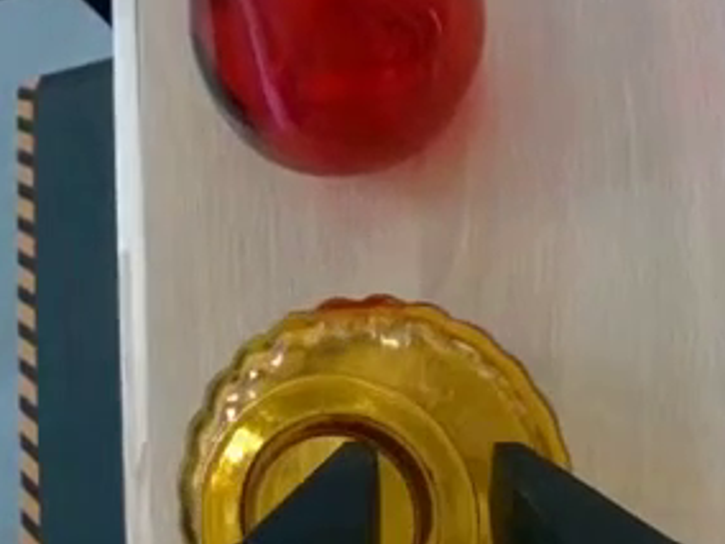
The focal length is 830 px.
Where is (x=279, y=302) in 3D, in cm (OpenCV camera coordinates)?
(-2.1, 0.8, 21.3)

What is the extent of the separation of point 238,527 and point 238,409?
16 mm

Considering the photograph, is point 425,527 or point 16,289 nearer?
point 425,527

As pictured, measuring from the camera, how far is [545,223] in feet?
0.654

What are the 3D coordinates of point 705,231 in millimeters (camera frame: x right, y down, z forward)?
(78, -9, 189)

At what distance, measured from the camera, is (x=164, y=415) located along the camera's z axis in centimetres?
21.4

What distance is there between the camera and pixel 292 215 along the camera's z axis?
8.60 inches

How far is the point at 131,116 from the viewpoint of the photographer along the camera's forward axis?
0.241m

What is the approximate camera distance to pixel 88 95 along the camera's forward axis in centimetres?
144.2

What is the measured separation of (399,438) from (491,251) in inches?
3.89

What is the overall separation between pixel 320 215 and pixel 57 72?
4.588 feet

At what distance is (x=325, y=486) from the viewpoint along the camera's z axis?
88 millimetres

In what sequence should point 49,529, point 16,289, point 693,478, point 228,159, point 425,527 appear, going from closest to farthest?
point 425,527, point 693,478, point 228,159, point 49,529, point 16,289

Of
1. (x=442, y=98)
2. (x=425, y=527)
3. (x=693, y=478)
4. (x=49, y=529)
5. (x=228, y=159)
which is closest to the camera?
(x=425, y=527)

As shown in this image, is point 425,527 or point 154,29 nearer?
point 425,527

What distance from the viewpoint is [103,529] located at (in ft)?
4.051

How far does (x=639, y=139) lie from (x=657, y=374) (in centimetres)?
5.6

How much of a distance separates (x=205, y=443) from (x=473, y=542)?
4.1 cm

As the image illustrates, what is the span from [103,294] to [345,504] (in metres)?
1.321

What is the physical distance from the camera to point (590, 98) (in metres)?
0.204

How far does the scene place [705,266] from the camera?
7.36 inches

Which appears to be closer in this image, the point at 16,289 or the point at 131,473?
the point at 131,473

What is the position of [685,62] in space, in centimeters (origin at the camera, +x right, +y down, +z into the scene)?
(7.7, -5.0, 20.0)
